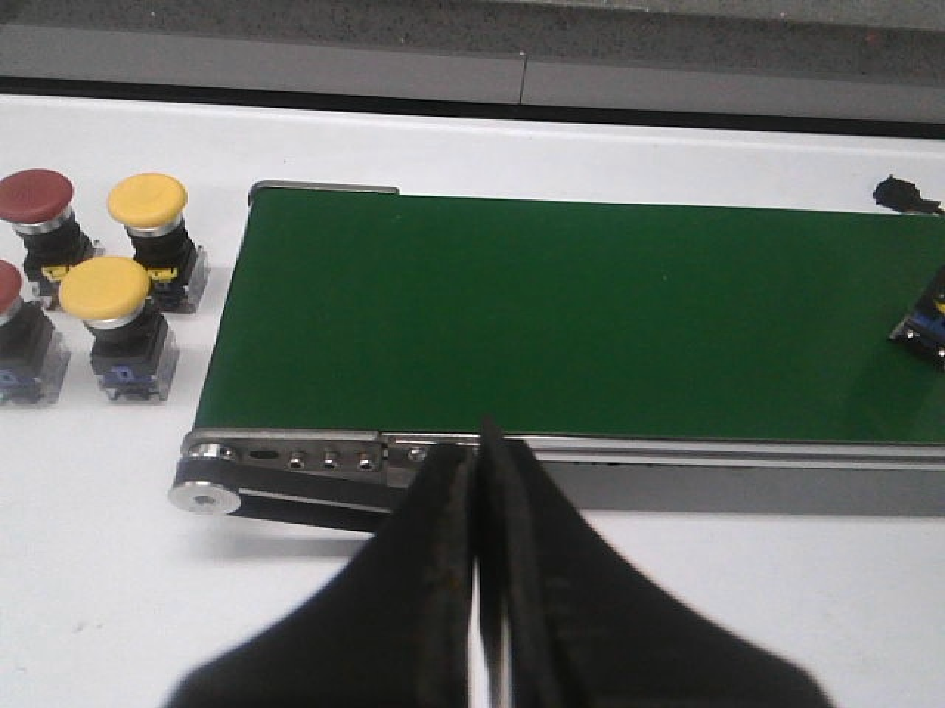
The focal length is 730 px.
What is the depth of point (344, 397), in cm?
31.5
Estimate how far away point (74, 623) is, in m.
0.316
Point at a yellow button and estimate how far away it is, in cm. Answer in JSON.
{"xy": [145, 199], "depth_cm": 37.6}
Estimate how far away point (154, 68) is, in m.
0.534
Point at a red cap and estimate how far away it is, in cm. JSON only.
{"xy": [34, 195], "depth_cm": 37.2}
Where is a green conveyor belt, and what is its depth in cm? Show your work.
Location: (389, 313)
Opposite edges: (226, 307), (896, 322)
Size in pixels = √((896 − 226)² + (322 − 307)²) = 670 px
Physical size ≈ 32.9 cm
Depth = focal length × physical size / size in pixels = 730 × 32.9 / 670 = 35.8 cm
